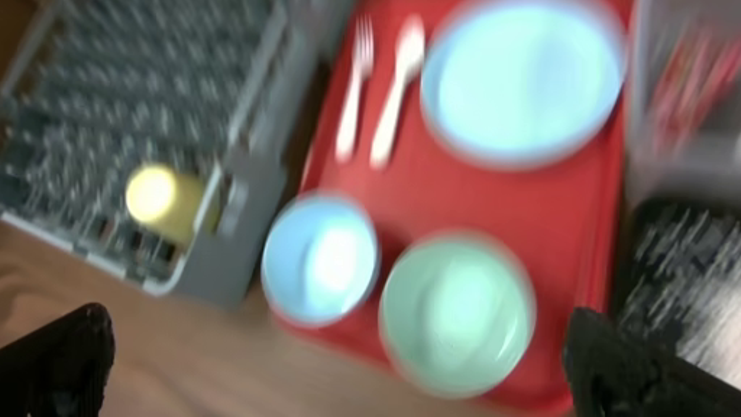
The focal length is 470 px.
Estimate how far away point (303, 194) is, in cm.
52.2
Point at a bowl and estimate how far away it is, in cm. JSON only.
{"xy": [459, 294], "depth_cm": 41.6}
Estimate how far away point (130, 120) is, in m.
0.669
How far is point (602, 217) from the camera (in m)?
0.388
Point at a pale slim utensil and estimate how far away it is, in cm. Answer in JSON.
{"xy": [410, 42], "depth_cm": 53.1}
